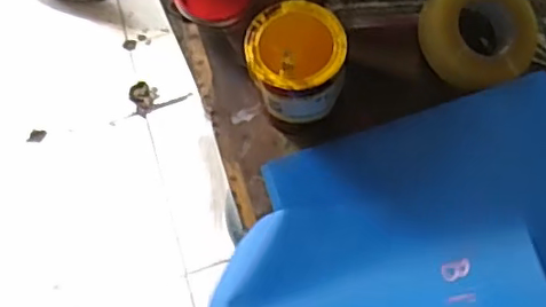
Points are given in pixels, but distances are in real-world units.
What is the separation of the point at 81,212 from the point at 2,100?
357 millimetres

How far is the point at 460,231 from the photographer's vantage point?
70.3 cm

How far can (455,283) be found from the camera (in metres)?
0.673

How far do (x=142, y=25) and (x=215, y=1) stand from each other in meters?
0.874

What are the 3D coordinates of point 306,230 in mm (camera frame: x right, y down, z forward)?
(39, 84, 725)

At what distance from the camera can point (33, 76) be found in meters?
1.666

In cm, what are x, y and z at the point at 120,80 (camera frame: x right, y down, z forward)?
(-35.7, -17.8, 162.8)

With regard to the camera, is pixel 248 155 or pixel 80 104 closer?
pixel 248 155

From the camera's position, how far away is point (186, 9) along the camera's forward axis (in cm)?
85.8

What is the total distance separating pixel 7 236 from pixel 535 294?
1.192 meters

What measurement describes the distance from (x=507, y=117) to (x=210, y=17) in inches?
15.76

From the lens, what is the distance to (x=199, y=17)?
0.858 metres

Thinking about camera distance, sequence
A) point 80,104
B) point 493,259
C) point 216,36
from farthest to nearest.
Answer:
point 80,104 > point 216,36 > point 493,259

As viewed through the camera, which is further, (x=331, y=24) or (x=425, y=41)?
(x=425, y=41)

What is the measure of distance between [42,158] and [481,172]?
3.699 ft

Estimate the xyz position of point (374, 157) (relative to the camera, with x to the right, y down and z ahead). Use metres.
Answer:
(0.120, 0.004, 0.755)

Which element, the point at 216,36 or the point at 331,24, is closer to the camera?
the point at 331,24

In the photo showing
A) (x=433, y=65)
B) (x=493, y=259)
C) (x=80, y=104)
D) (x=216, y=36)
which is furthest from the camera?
(x=80, y=104)

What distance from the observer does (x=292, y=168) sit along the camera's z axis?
76.7 centimetres

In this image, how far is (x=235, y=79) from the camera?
2.837 feet

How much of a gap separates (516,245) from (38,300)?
1064 mm

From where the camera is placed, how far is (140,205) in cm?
149.4

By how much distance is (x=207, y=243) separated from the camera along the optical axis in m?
1.429
